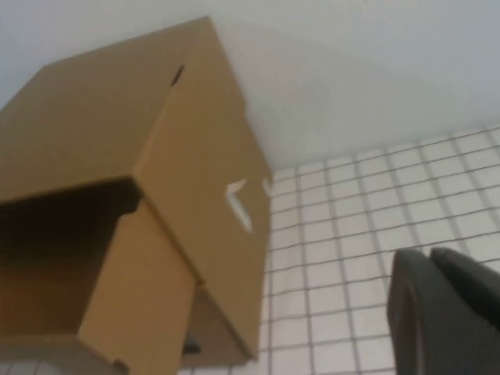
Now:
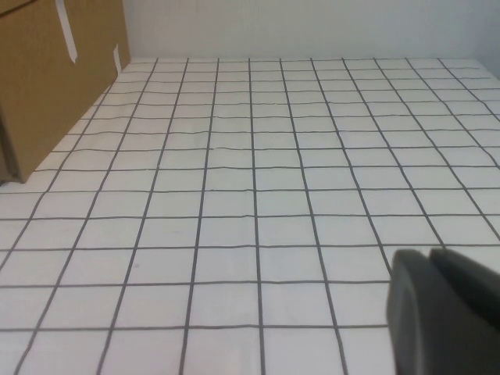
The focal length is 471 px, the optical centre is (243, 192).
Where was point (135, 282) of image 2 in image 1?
out of view
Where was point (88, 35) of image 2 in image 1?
[249, 197]
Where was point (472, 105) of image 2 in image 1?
out of view
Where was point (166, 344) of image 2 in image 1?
out of view
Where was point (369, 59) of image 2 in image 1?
out of view
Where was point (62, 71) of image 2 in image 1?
[243, 252]
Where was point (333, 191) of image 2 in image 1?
out of view
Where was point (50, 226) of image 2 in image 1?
out of view
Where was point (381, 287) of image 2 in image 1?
out of view
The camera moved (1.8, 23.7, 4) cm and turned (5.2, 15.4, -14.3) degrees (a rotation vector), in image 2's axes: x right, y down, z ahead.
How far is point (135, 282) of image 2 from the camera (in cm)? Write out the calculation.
In image 1: out of view, so can't triangulate
Depth ≈ 34.1 cm
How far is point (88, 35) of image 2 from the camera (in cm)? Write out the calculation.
In image 1: (249, 197)
Lens distortion: small
With the camera's turn undone = (249, 197) rotated by (-5.2, -15.4, 14.3) degrees = (114, 226)
Shift in y = 226 − 35 = 191 px
Pixels from centre = 226 − 192 = 34 px
Depth = (focal length × move down − pixels from centre × move ahead) / shift = (471 × 23.7 − 34 × 4) / 191 = (11162.7 − 136) / 191 = 11026.7 / 191 = 57.7 cm
